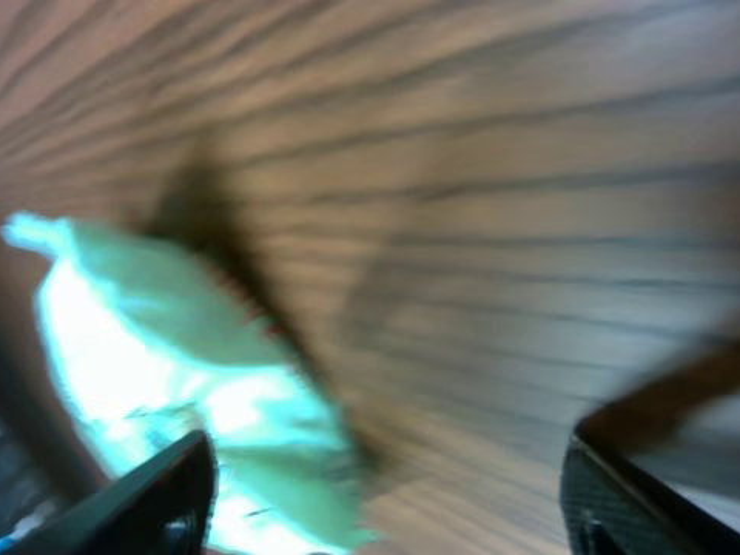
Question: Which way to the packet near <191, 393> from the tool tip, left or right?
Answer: left

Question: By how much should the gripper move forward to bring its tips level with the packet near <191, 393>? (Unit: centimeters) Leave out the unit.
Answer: 2.9

